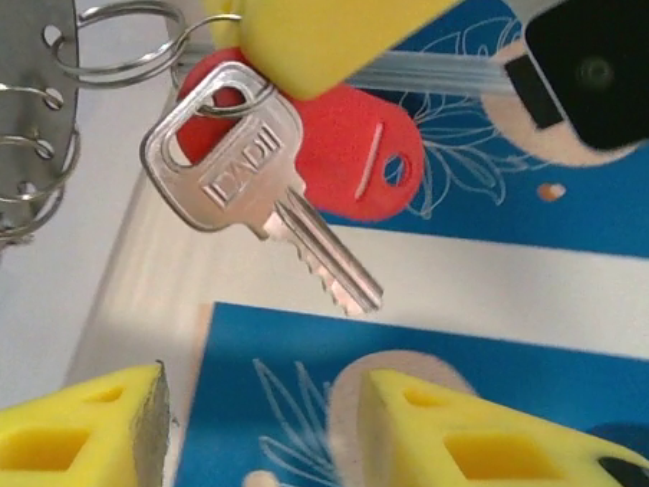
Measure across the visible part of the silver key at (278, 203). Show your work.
Physical span ≈ 5.0 cm
Edge pixels: (179, 104), (380, 305)
Span in pixels = √((380 − 179)² + (305 − 104)²) = 284 px
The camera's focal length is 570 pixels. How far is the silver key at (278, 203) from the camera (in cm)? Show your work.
Depth = focal length × physical span / span in pixels = 570 × 5.0 / 284 = 10.0 cm
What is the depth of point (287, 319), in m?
0.648
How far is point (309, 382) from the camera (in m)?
0.605
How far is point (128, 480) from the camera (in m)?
0.071
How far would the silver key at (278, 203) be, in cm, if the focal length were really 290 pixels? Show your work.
Depth = focal length × physical span / span in pixels = 290 × 5.0 / 284 = 5.1 cm
